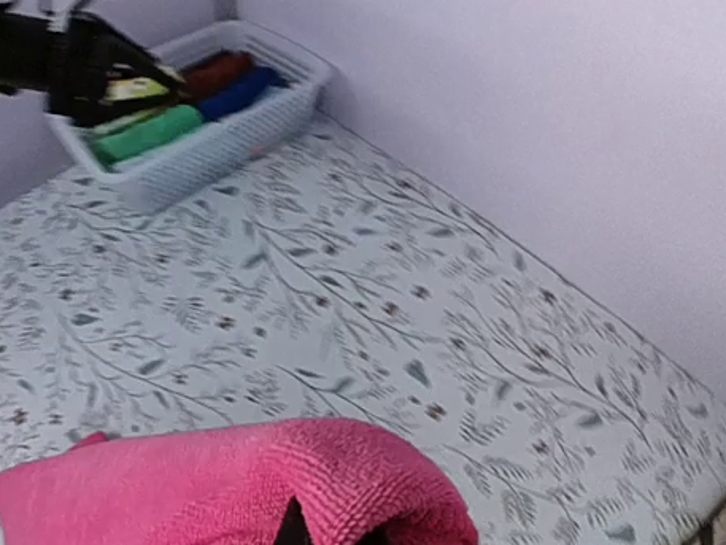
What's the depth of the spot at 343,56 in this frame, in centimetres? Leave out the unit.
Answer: 69.0
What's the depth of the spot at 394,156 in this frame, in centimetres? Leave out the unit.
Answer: 73.2
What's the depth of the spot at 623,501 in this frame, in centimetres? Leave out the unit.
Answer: 44.1
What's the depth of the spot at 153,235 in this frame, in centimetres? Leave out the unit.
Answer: 63.8
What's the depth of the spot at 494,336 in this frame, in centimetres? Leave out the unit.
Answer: 55.9
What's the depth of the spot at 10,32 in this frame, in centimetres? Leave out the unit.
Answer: 30.0
